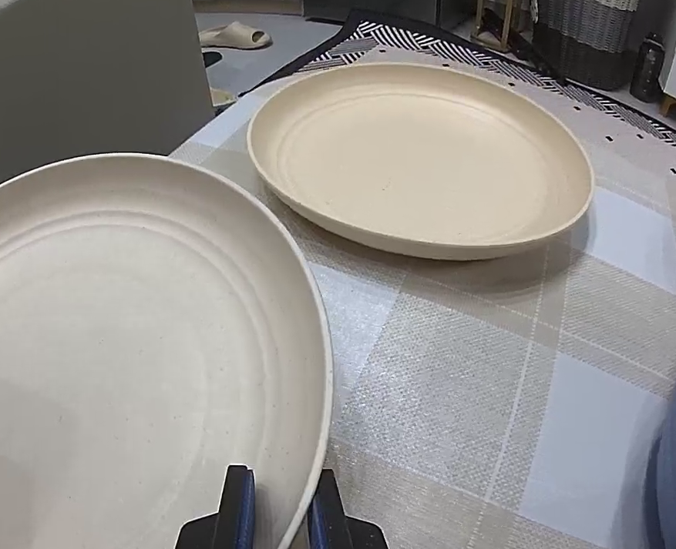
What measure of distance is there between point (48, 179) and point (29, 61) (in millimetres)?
218

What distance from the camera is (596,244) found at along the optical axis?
0.252 metres

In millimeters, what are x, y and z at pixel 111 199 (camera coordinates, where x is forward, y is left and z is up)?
(187, 95, 36)

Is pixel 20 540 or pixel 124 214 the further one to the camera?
pixel 124 214

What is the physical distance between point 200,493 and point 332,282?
0.389ft

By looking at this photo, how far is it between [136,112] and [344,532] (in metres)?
0.473

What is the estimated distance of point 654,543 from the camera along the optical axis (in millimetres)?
139

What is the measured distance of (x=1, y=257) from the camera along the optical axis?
171mm

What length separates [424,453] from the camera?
165 mm

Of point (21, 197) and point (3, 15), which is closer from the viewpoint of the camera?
point (21, 197)

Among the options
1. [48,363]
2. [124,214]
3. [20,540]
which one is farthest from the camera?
[124,214]

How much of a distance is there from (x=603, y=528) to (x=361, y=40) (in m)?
1.680

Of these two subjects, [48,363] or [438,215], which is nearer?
[48,363]

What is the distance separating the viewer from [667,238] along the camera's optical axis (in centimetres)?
26.5

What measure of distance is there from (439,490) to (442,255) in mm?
107

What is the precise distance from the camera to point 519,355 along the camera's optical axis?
0.645ft

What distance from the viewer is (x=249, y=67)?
145.5 centimetres

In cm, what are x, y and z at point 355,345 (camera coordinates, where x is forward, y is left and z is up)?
(19.7, -0.8, -2.9)

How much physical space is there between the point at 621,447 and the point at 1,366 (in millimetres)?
256

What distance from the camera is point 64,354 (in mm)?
154

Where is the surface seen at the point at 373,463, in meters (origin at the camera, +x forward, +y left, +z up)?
(0.162, -0.014, -0.067)

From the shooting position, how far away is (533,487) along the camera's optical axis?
0.513ft

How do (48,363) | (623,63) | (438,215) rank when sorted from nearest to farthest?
1. (48,363)
2. (438,215)
3. (623,63)
